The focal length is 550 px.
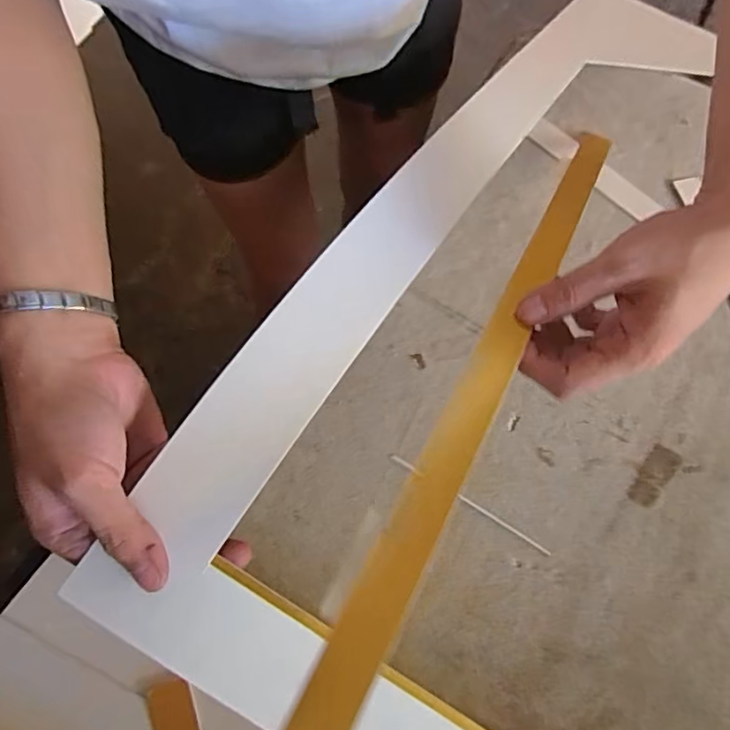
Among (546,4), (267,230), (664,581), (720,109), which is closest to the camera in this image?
(720,109)

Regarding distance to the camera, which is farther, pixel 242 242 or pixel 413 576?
pixel 242 242

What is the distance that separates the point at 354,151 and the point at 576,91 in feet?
0.920

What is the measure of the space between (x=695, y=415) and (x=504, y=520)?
16.7cm

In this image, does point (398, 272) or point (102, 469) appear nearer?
point (102, 469)

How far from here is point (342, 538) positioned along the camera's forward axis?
1.194ft

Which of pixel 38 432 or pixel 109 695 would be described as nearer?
pixel 38 432

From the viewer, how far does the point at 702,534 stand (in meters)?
0.366

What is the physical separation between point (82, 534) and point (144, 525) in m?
0.035

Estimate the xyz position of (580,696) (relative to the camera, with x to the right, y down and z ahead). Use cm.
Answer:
(13.6, 20.9, 32.4)

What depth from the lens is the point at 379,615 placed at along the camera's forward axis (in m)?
0.222

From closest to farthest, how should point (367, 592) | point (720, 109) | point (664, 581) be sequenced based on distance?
point (367, 592) < point (720, 109) < point (664, 581)

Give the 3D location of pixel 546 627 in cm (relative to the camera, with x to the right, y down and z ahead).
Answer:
(11.9, 17.2, 34.2)

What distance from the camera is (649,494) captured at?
1.238 feet

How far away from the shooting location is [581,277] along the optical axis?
0.981 feet

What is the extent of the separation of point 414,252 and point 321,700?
244mm

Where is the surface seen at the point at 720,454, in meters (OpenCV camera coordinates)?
(0.260, 0.066, 0.391)

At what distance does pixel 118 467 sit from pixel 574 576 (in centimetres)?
29.0

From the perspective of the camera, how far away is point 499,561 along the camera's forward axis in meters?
0.356

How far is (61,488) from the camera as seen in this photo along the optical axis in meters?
0.241

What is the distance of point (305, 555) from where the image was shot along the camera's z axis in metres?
0.361

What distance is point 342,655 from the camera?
21.3 centimetres

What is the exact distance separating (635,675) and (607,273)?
0.256 meters
